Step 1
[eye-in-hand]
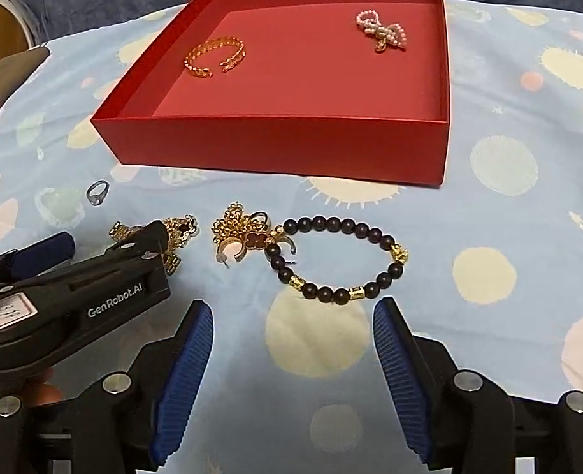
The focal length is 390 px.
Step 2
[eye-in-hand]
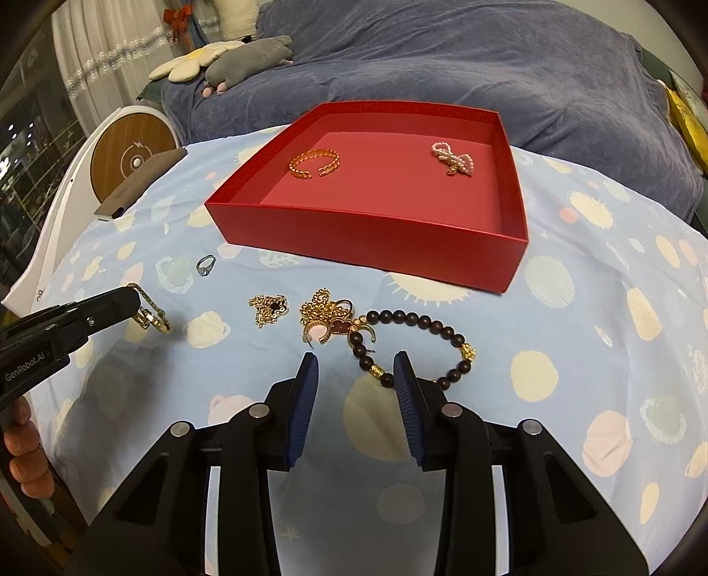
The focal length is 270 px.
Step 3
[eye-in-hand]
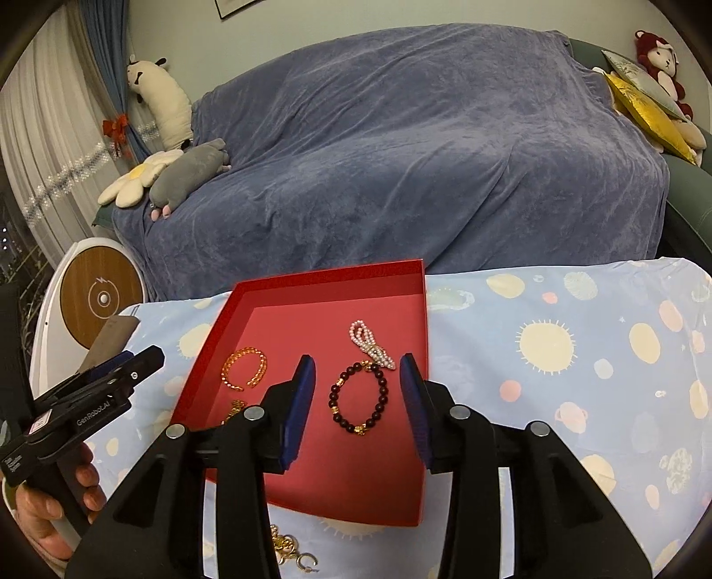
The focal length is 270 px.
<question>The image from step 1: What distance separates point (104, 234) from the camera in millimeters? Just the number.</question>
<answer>252</answer>
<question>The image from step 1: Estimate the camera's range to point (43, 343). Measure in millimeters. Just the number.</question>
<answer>110</answer>
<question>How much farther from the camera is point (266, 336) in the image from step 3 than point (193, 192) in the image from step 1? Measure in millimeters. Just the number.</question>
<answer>69</answer>
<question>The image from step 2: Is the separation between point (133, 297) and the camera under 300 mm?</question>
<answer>yep</answer>
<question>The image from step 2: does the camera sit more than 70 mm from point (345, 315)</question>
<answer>yep</answer>
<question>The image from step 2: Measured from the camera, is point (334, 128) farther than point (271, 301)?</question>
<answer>yep</answer>
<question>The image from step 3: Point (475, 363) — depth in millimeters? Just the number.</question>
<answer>228</answer>
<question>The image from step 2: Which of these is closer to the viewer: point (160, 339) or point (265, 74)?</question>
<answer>point (160, 339)</answer>
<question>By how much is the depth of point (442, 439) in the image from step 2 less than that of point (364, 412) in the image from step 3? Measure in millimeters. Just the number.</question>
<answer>158</answer>
